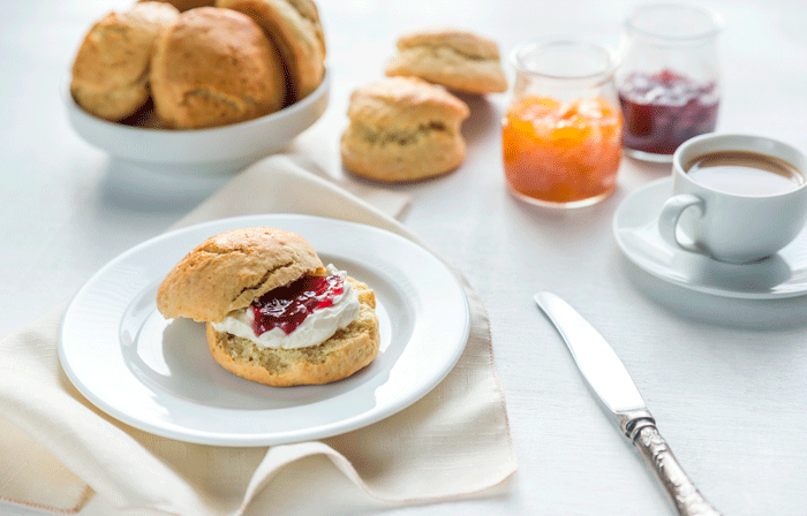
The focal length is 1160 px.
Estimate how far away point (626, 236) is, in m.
0.645
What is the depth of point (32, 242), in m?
0.686
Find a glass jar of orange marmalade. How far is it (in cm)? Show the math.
Location: (563, 124)
Opposite edges: (559, 206), (565, 40)
Size in pixels = sqrt((565 - 559)^2 + (206 - 40)^2) = 166 px
Real size: about 9.9 cm
Depth = focal length * real size / size in pixels = 1160 * 9.9 / 166 = 69.2 cm
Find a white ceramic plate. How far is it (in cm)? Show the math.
Location: (225, 401)
Opposite edges: (62, 359), (467, 321)
Size in pixels = sqrt((467 - 62)^2 + (359 - 321)^2) = 407 px
Real size: about 19.5 cm
Depth = focal length * real size / size in pixels = 1160 * 19.5 / 407 = 55.6 cm
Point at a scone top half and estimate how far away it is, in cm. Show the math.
Location: (234, 272)
Opposite edges: (157, 302), (309, 244)
Size in pixels = sqrt((309 - 157)^2 + (302 - 244)^2) = 163 px
Real size: about 7.7 cm
Depth = focal length * real size / size in pixels = 1160 * 7.7 / 163 = 54.8 cm
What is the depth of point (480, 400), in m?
0.543
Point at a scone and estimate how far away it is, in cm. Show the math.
Location: (274, 308)
Opposite edges: (173, 268), (376, 349)
Size in pixels = sqrt((376 - 173)^2 + (349 - 268)^2) = 219 px
Real size: about 10.3 cm
Depth = focal length * real size / size in pixels = 1160 * 10.3 / 219 = 54.6 cm
